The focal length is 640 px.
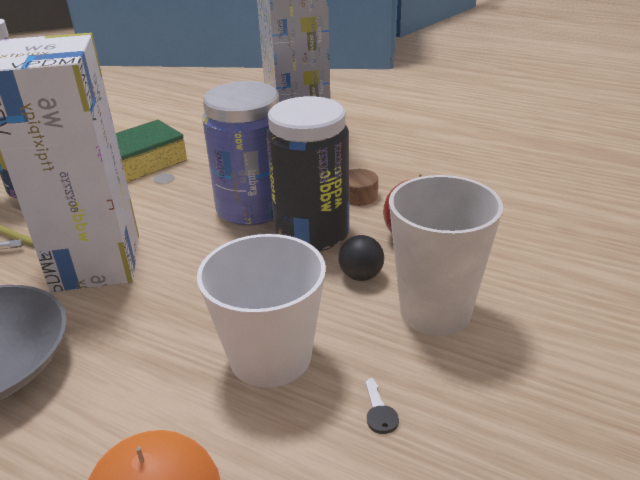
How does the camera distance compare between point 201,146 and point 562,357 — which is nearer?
point 562,357

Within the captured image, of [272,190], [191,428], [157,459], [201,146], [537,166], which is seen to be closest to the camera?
[157,459]

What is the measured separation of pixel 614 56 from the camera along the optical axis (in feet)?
3.312

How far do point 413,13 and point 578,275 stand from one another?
2.332ft

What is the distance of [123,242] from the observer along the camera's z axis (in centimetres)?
54.4

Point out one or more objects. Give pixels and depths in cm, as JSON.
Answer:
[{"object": "jar", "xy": [309, 170], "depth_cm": 54.2}, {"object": "cup", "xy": [262, 284], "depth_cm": 48.9}]

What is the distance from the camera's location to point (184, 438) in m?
0.353

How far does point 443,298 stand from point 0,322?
0.353 metres

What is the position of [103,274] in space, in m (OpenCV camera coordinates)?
(-0.189, 0.030, 0.557)

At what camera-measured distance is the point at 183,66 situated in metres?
1.034

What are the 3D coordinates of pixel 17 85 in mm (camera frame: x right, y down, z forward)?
(-216, -110, 457)

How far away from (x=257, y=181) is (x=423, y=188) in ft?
0.582

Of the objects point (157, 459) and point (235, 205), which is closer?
point (157, 459)

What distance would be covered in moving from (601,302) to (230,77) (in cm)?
66.5

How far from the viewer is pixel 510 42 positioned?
108.3 cm

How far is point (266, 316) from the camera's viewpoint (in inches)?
15.99

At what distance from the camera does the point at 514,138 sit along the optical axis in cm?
78.0

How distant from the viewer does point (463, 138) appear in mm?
785
